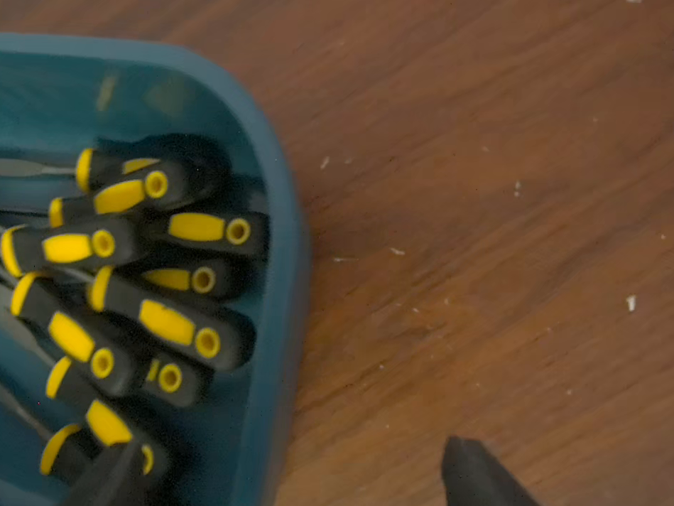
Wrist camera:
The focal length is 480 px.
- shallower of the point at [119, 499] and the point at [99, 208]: The point at [119, 499]
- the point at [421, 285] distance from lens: 0.170 meters
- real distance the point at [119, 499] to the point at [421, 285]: 0.115 meters
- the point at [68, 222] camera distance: 0.157 meters
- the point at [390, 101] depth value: 0.177 meters
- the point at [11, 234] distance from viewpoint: 0.159 meters
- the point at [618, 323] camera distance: 0.162 meters
